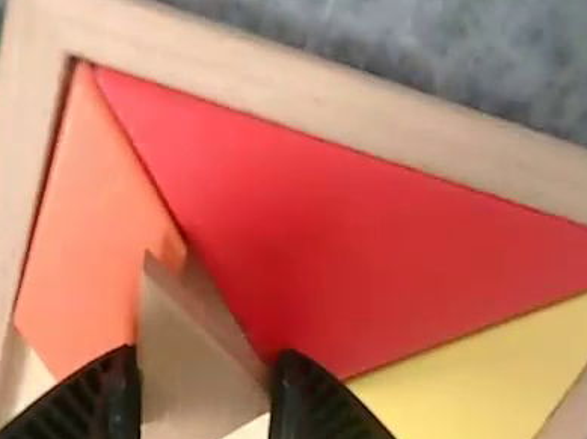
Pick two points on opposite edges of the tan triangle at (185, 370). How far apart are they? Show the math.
Physical size: about 2.2 cm
Endpoints: (141, 369), (267, 372)
Size in pixels = sqrt((267 - 141)^2 + (372 - 369)^2) = 126 px
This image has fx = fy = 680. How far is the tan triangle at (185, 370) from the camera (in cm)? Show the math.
Distance from the camera = focal length * physical size / size in pixels = 680 * 2.2 / 126 = 11.9 cm
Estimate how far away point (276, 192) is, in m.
0.110
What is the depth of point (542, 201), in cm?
10.9
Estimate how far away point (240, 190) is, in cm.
11.0
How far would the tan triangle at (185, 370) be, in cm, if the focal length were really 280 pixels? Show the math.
Distance from the camera = focal length * physical size / size in pixels = 280 * 2.2 / 126 = 4.9 cm
